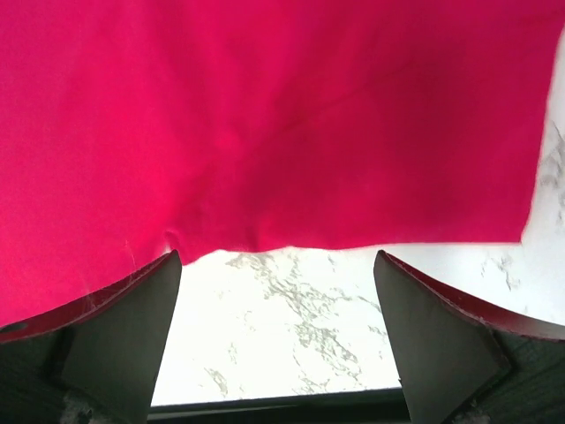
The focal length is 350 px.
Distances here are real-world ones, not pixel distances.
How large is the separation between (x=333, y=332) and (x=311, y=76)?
0.508 feet

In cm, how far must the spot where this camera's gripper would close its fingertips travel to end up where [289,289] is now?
7.8

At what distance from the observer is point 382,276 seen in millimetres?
140

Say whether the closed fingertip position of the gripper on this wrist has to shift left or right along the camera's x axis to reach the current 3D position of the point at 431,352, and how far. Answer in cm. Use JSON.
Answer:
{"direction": "right", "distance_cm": 4.4}

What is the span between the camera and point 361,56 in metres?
0.162

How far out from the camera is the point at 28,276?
30.2 cm

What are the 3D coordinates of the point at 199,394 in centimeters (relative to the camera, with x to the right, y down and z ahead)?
(-6.7, 15.1, 28.5)

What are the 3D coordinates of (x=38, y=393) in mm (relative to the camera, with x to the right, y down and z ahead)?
(-45, 33, 63)

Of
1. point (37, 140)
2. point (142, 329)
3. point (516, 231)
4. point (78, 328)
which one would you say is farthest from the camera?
point (37, 140)

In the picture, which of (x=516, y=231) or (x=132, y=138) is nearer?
(x=516, y=231)

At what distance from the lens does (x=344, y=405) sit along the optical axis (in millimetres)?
240

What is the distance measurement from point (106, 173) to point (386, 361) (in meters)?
0.222

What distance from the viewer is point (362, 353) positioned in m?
0.221

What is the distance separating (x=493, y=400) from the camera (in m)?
0.068

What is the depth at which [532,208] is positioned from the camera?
0.162 meters

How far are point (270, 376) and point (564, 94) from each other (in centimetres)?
23.9

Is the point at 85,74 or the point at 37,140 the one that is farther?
the point at 37,140

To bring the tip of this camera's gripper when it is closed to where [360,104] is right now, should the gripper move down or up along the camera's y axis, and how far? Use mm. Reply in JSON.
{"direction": "up", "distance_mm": 74}

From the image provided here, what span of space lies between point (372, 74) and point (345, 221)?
7.6 centimetres

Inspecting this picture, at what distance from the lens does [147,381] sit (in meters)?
0.112

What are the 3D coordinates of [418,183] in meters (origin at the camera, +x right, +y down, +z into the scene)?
(0.069, -0.015, 0.173)

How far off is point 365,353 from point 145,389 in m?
0.150

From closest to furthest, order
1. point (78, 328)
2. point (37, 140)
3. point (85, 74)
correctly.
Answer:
point (78, 328)
point (85, 74)
point (37, 140)

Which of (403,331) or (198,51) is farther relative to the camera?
(198,51)

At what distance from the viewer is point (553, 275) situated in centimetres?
17.0

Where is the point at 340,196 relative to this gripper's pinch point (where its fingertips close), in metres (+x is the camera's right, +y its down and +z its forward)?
(0.034, -0.030, 0.039)

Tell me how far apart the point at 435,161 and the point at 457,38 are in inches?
2.13
